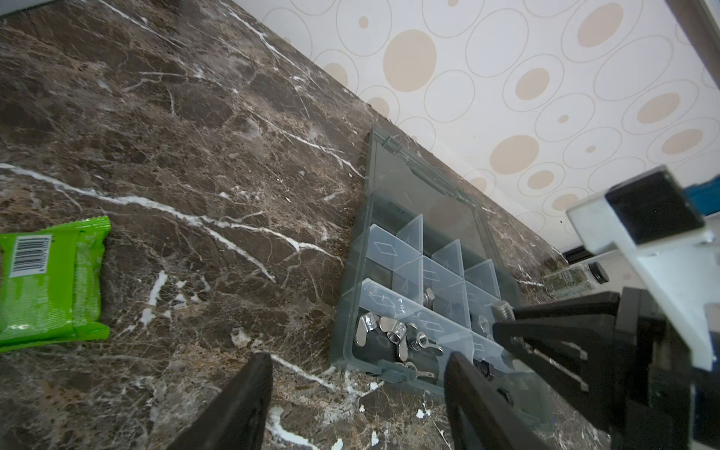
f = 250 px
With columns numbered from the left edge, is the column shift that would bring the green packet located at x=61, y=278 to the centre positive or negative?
positive
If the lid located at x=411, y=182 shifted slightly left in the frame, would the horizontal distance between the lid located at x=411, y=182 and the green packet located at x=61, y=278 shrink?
yes
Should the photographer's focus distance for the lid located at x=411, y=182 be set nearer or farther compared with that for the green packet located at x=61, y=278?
farther
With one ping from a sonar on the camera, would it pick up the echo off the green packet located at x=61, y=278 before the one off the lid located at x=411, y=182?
yes
